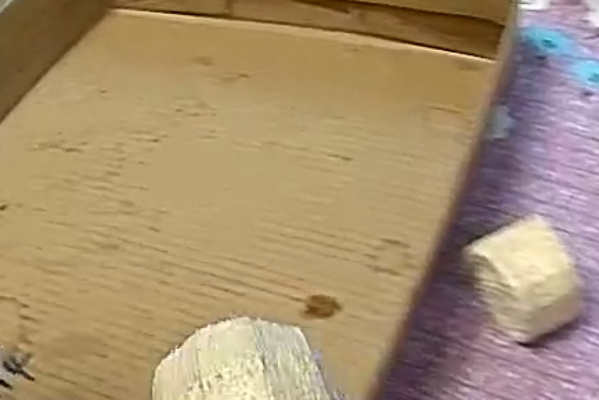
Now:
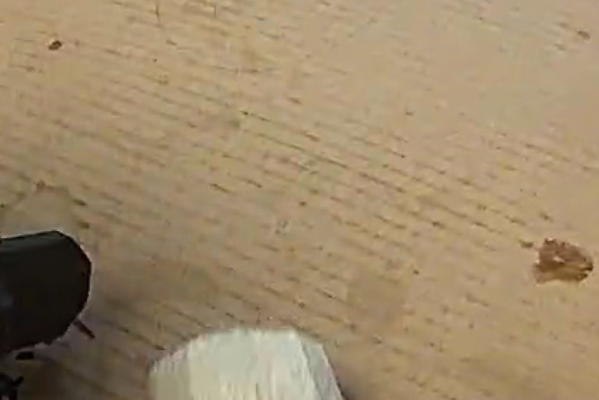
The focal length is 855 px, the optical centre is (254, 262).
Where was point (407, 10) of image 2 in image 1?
[229, 160]
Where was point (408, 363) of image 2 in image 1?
hidden
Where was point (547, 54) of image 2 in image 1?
[320, 177]
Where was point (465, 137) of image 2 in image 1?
[261, 239]
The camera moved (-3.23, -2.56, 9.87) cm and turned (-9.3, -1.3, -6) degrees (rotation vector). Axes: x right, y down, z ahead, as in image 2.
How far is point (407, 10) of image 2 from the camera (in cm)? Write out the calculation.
Match in image 1: (229, 160)
Lens distortion: too large to triangulate
Depth by eye ≈ 19.5 cm
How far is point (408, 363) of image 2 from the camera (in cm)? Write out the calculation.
Match in image 1: hidden, so can't triangulate
Depth by eye ≈ 14.7 cm
